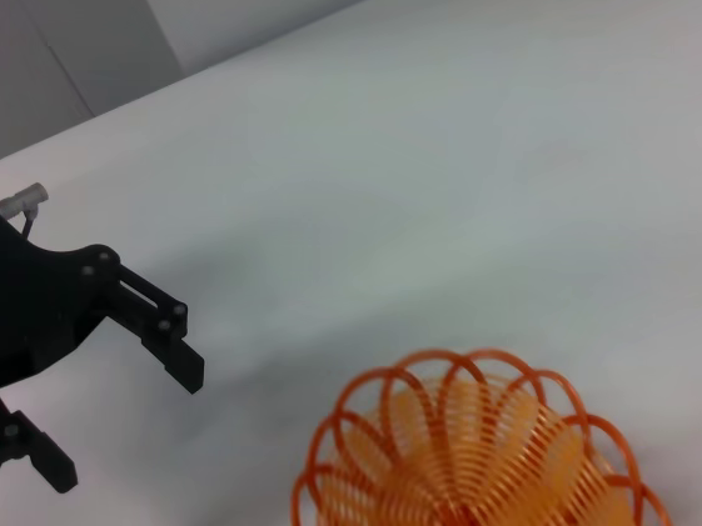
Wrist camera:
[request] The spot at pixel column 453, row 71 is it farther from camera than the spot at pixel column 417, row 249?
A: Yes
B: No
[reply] A: Yes
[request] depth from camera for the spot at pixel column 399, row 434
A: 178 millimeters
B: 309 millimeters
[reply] B: 309 millimeters
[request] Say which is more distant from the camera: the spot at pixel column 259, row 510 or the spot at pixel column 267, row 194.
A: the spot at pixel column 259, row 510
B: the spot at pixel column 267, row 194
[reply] B: the spot at pixel column 267, row 194
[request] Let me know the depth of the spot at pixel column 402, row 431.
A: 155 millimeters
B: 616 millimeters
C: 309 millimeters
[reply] C: 309 millimeters
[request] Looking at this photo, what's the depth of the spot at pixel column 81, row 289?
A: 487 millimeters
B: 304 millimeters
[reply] B: 304 millimeters
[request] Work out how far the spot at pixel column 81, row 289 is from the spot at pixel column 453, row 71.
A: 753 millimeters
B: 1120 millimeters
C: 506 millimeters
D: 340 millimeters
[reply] D: 340 millimeters
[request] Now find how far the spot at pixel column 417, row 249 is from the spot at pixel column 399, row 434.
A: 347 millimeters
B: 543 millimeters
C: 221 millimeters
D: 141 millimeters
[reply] D: 141 millimeters
